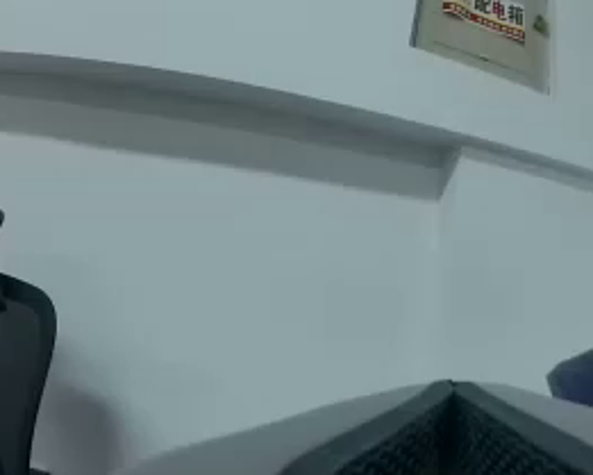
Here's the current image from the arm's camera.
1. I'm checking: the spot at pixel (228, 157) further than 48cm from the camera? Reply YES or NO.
YES
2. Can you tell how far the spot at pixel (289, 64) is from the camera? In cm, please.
72.7cm
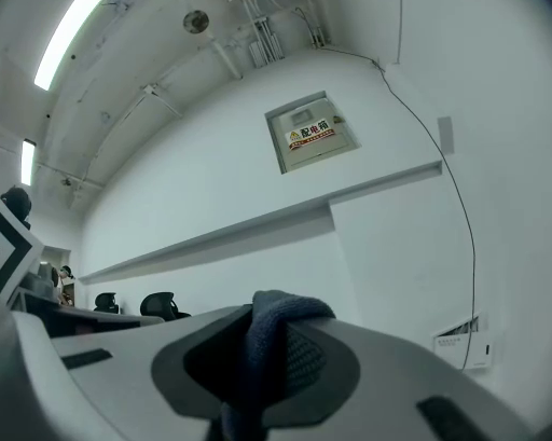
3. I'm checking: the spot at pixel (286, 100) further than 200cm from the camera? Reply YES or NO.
NO
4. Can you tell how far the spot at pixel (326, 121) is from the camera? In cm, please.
89.9cm
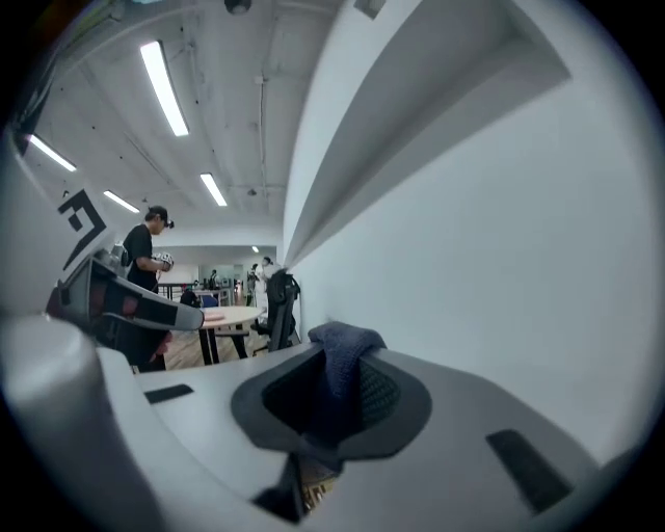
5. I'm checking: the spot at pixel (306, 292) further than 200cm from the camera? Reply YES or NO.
NO
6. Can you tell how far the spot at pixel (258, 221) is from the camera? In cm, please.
422.1cm
